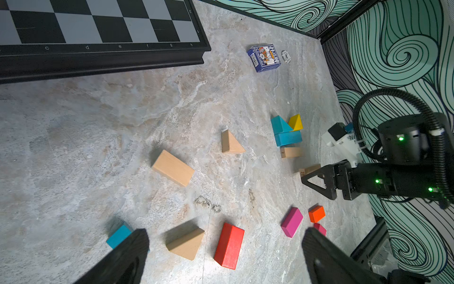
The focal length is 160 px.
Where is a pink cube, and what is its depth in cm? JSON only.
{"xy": [294, 219], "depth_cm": 36.6}
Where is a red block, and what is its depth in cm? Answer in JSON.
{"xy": [230, 240], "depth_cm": 26.9}
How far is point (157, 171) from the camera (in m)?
0.246
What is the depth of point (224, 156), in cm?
32.6
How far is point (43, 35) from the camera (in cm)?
19.2
